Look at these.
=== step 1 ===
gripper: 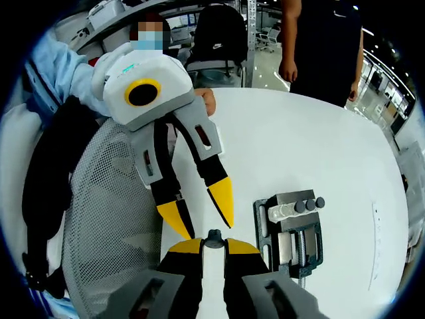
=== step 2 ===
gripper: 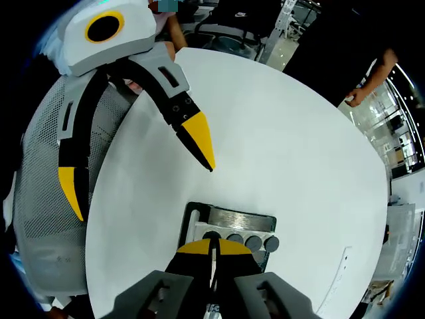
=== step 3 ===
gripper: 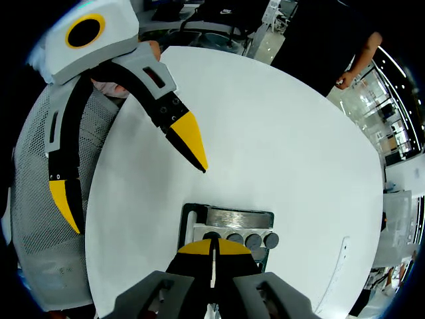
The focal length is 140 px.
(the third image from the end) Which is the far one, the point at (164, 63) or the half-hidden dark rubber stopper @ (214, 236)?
I'd go with the half-hidden dark rubber stopper @ (214, 236).
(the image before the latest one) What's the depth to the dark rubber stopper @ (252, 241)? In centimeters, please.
Its depth is about 12.7 cm.
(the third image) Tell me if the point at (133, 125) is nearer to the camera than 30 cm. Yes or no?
yes
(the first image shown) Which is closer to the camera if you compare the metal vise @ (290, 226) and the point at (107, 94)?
Closer: the point at (107, 94)
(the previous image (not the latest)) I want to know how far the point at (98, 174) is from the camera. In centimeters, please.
Approximately 18.5 cm.
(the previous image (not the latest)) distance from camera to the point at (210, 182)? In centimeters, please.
20.5 cm, roughly.
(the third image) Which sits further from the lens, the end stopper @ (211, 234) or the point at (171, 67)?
The point at (171, 67) is more distant.
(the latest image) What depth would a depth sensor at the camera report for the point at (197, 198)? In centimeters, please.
It's 19.4 cm away.
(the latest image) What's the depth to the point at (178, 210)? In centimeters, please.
Approximately 18.6 cm.
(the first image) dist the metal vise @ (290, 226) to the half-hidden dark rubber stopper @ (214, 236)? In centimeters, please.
Estimated: 13.6 cm.
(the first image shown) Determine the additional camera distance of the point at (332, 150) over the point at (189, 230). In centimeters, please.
My estimate is 16.2 cm.
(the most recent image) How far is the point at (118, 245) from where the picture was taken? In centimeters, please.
The camera is 15.6 cm from the point at (118, 245).
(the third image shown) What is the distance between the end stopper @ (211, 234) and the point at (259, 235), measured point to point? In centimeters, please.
~5.7 cm
